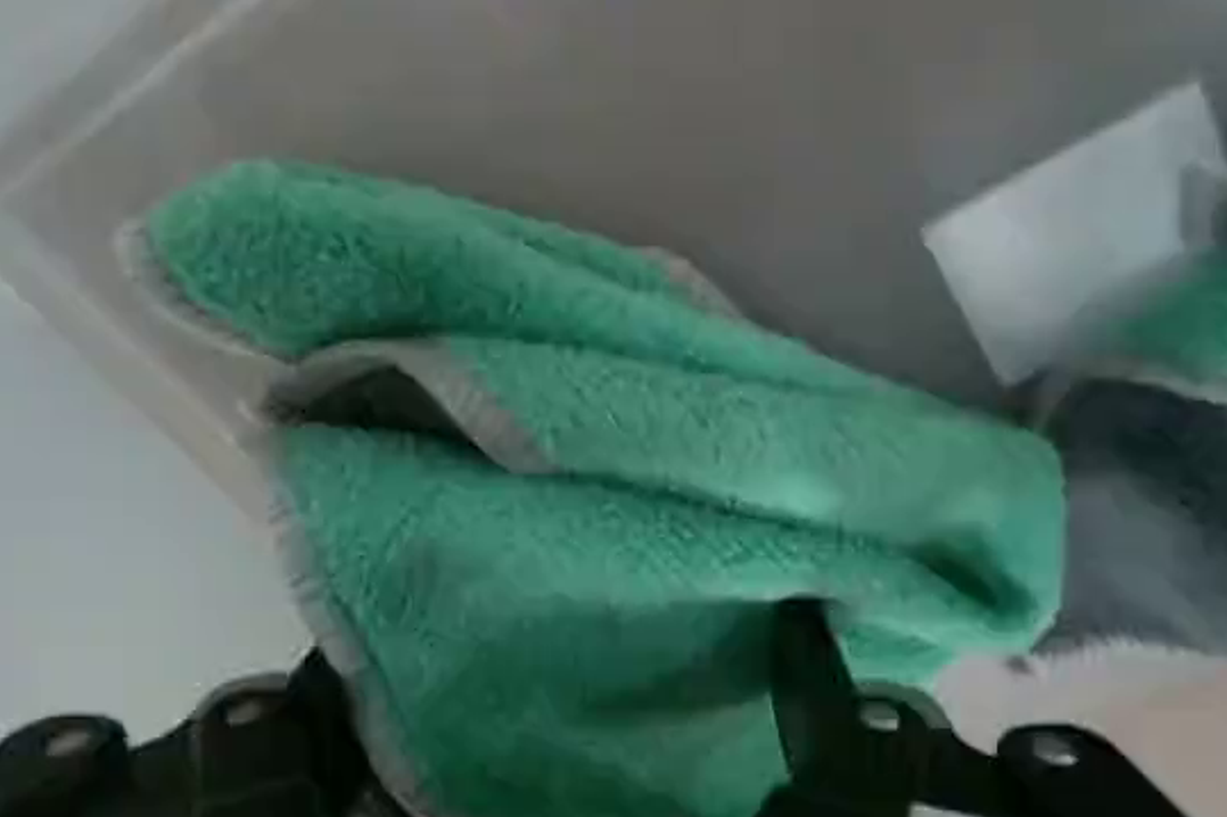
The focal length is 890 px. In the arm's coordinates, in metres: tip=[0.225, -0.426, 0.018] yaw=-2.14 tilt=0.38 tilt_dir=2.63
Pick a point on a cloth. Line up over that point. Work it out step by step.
Cloth: at (558, 476)
Where the gripper would land: (590, 617)
Gap right in the image: about -0.001 m
Gap up in the image: about 0.052 m
Image right, in the arm's axes = (cos(yaw), sin(yaw)) = (cos(-2.14), sin(-2.14)) = (-0.539, -0.842)
Image up, in the arm's axes = (-sin(yaw), cos(yaw)) = (0.842, -0.539)
Move = gap right * image right + gap up * image up = -0.001 * (-0.539, -0.842) + 0.052 * (0.842, -0.539) = (0.044, -0.027) m
Goal = tip + move = (0.225, -0.426) + (0.044, -0.027) = (0.269, -0.453) m
Length of the move = sqrt(0.044^2 + (-0.027)^2) = 0.052 m
Already lined up (within 0.02 m)? 0.052 >= 0.02, so no
